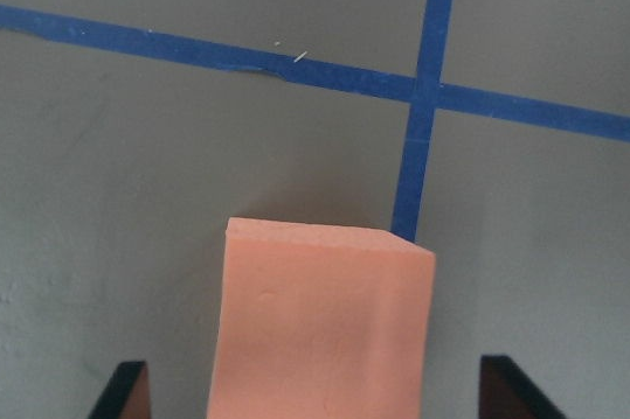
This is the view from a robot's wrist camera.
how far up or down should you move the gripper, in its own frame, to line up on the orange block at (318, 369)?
0.7 cm up
